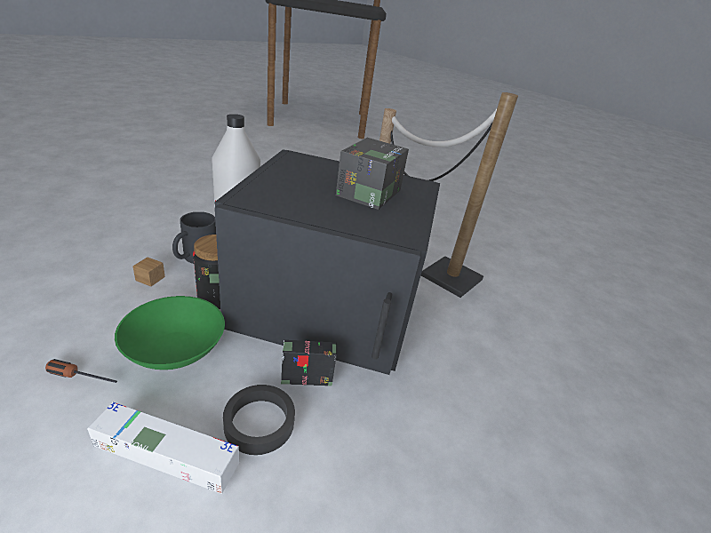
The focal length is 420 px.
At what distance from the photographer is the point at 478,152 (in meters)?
1.823

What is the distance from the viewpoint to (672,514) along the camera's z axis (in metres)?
0.569

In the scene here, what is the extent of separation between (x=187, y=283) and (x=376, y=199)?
42.7 cm

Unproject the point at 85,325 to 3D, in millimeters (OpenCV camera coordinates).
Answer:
(-454, 99, 710)

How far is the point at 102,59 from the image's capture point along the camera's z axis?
2.323 m

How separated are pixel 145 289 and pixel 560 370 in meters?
0.790

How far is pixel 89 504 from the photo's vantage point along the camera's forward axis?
486mm

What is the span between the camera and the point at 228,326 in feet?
2.411

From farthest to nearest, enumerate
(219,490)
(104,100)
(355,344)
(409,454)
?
(104,100) > (355,344) > (409,454) > (219,490)

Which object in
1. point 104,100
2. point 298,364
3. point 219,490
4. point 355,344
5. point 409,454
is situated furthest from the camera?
point 104,100

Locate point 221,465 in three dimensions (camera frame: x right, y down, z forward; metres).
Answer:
(-0.160, 0.238, 0.505)

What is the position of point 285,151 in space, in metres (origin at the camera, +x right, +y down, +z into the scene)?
(-0.138, -0.228, 0.836)

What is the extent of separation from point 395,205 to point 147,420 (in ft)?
1.546

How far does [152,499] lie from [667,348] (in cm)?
96.1

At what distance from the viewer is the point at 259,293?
678 millimetres

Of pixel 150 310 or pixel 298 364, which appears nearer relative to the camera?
pixel 298 364

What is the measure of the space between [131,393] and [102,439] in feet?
0.313

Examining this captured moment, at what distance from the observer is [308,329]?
2.273 ft

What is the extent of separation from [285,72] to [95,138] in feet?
3.041

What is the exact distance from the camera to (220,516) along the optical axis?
1.621ft

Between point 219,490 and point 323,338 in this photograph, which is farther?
point 323,338

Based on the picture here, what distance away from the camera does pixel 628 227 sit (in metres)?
1.358

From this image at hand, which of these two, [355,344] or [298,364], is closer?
[298,364]
